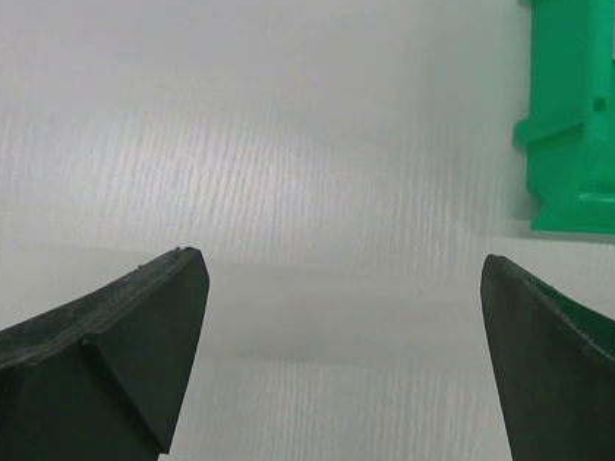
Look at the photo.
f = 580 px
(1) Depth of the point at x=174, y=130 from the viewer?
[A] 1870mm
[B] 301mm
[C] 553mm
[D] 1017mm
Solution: [B]
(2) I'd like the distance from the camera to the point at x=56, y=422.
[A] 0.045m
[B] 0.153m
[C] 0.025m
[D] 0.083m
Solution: [D]
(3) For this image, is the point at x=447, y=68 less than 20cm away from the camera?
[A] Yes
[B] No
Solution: [B]
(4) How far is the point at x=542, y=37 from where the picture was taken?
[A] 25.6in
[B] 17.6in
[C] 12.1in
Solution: [C]
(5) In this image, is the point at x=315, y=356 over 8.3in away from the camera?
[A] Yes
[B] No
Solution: [A]
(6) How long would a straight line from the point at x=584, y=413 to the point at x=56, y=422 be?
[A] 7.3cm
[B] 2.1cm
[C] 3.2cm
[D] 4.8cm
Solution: [A]
